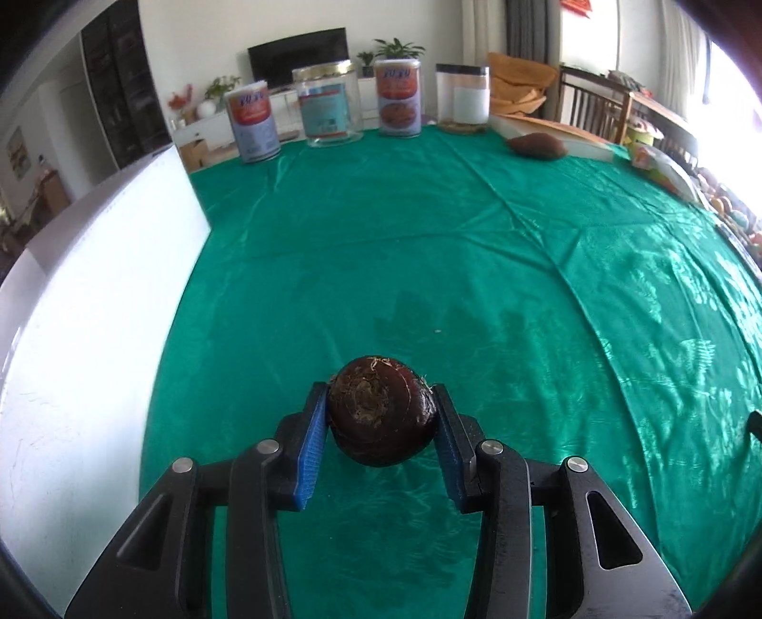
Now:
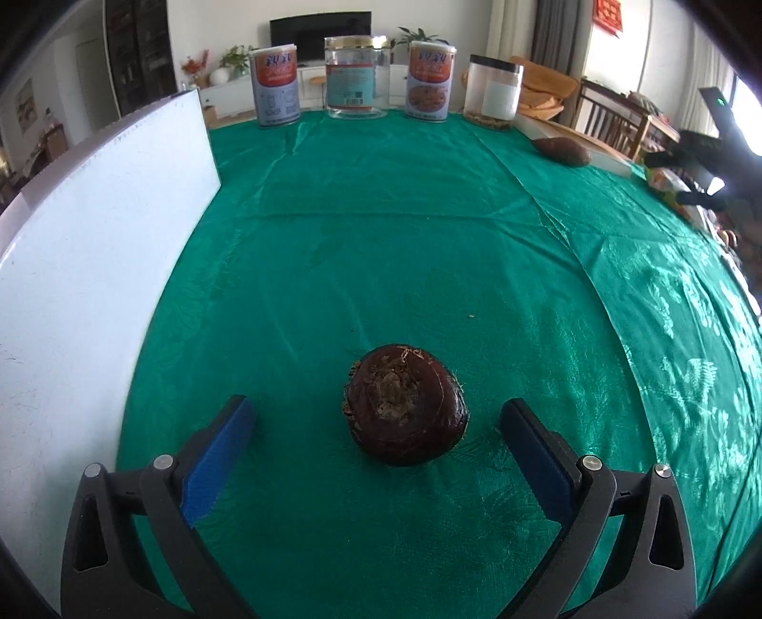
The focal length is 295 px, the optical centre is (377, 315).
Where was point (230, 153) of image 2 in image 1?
[218, 196]
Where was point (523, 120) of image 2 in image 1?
[497, 121]
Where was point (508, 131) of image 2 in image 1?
[483, 135]
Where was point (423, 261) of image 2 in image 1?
[392, 284]
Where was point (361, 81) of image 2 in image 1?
[332, 108]
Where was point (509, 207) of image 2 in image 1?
[479, 216]
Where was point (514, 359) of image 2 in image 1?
[480, 367]
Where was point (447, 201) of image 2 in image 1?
[417, 220]
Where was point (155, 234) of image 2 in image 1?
[154, 286]
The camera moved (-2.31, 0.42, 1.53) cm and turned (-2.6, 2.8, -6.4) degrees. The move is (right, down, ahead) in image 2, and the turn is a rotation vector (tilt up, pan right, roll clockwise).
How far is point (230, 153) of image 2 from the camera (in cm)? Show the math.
Same point in image 1: (218, 196)
Lens distortion: too large to triangulate
Depth by eye ~ 26.7 cm
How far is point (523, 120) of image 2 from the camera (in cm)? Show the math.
Same point in image 1: (497, 121)
Lens distortion: too large to triangulate
Depth by eye ~ 34.7 cm
